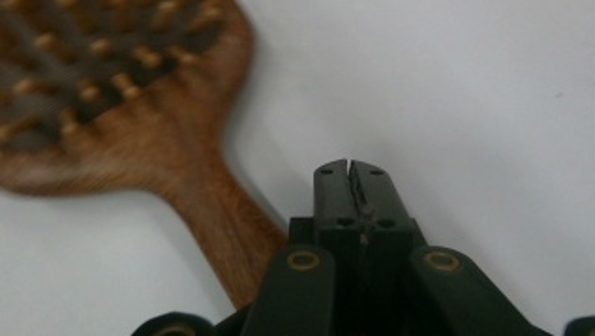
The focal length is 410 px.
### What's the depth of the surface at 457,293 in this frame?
About 63 mm.

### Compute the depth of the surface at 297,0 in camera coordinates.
About 139 mm.

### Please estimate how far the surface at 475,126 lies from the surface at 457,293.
About 81 mm.

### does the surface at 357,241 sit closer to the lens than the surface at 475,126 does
Yes.

